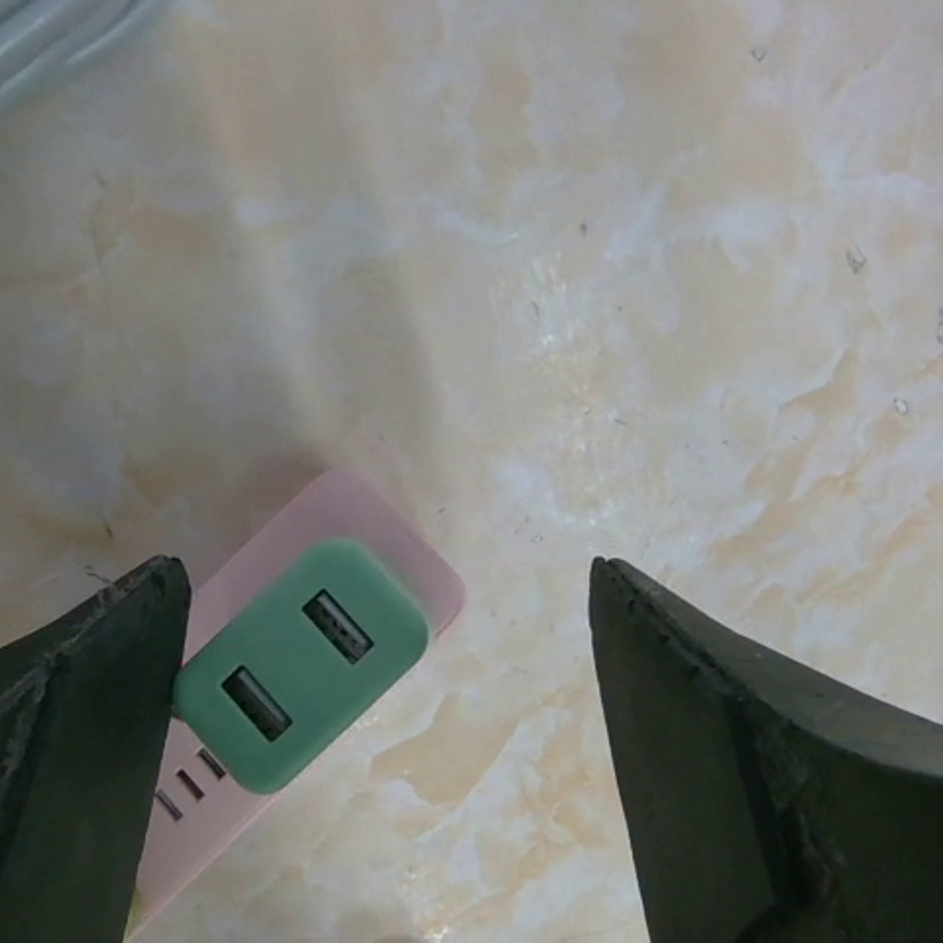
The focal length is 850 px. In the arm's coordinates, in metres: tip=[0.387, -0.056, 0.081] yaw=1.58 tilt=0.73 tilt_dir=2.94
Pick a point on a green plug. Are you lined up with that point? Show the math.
Green plug: at (315, 659)
Where the gripper would land if lowered vertically: (387, 581)
Error right in the picture: about -0.014 m
Error up in the picture: about -0.008 m
Picture right, in the arm's axes = (cos(yaw), sin(yaw)) = (cos(1.58), sin(1.58)) = (-0.009, 1.000)
Picture up, in the arm's axes = (-sin(yaw), cos(yaw)) = (-1.000, -0.009)
Move = error right * picture right + error up * picture up = -0.014 * (-0.009, 1.000) + (-0.008) * (-1.000, -0.009) = (0.008, -0.014) m
New position = tip + move = (0.387, -0.056) + (0.008, -0.014) = (0.395, -0.070) m
Length of the move = sqrt(0.008^2 + (-0.014)^2) = 0.016 m
Lined up (within 0.02 m)? 0.016 < 0.02, so yes
